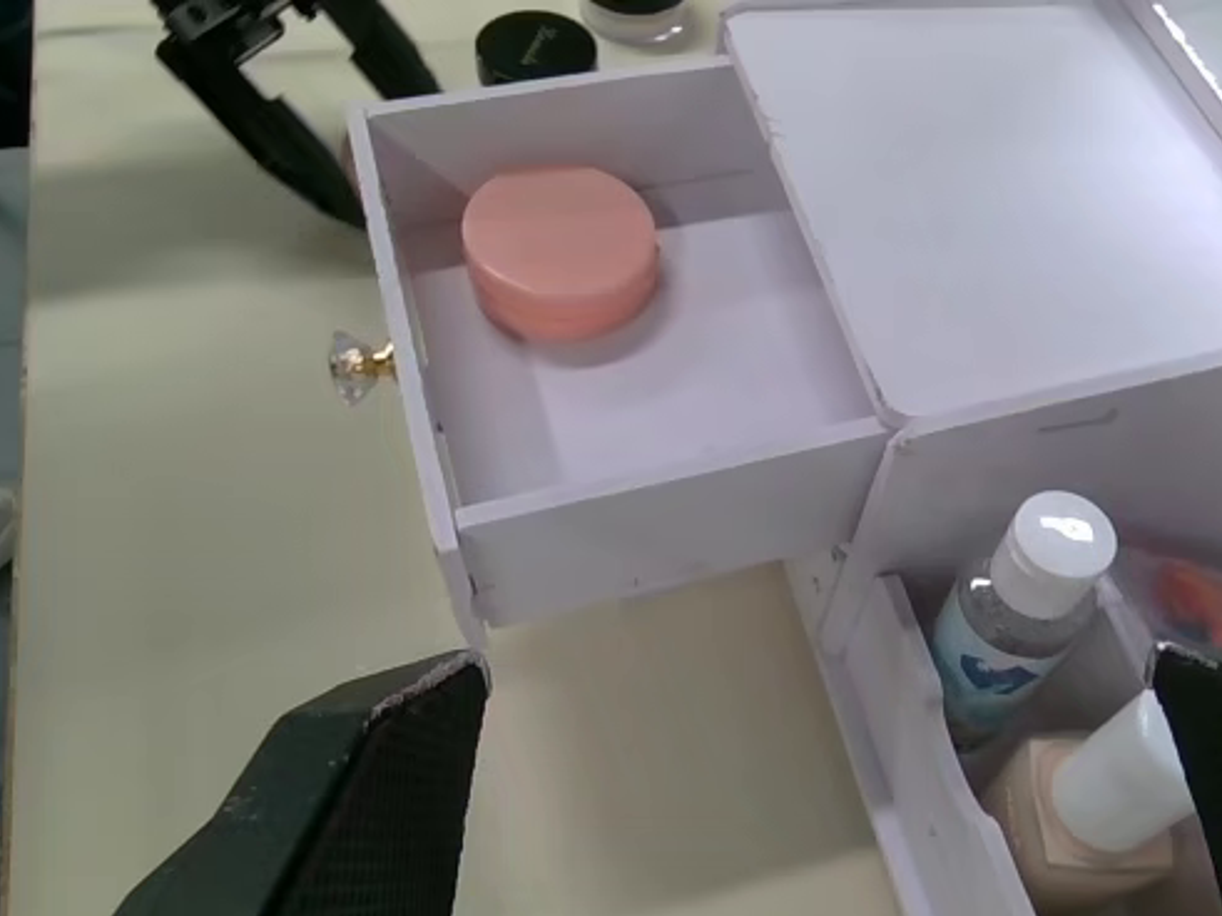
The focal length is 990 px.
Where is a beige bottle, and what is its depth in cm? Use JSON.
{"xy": [1091, 807], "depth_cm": 21.4}
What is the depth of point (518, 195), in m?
0.276
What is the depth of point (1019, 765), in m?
0.235
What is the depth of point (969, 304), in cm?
23.4
